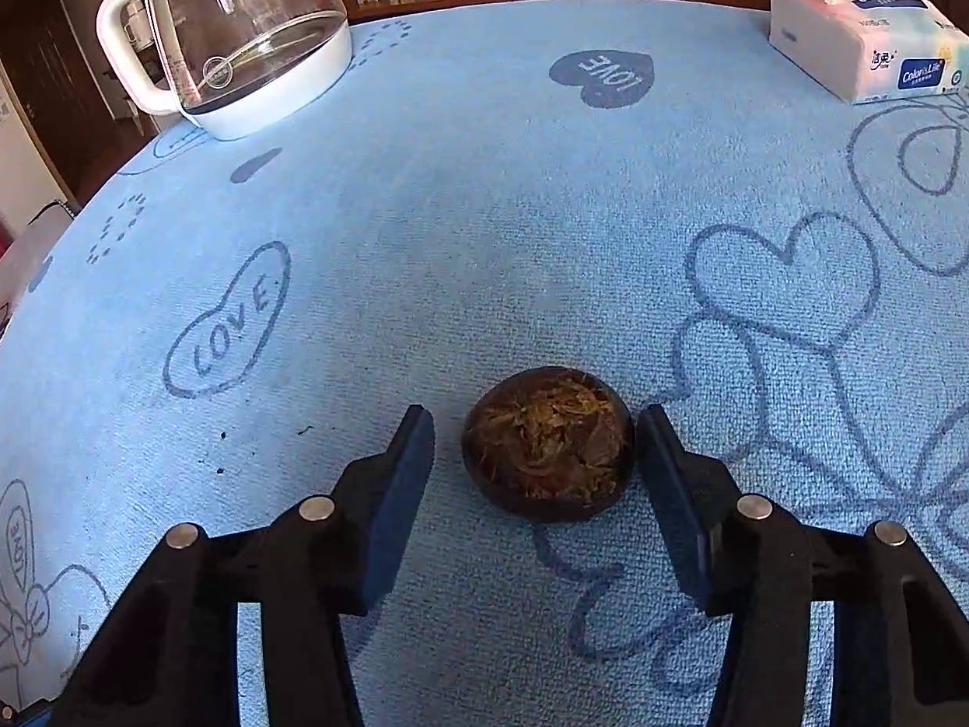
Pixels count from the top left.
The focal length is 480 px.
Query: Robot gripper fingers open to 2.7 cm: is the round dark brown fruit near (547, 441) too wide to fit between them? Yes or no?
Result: Yes
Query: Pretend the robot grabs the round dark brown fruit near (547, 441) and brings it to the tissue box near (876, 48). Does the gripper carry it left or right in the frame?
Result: Right
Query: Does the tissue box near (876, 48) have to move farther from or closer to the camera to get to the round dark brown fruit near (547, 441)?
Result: Closer
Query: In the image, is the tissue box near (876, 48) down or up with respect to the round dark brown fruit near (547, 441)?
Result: Up
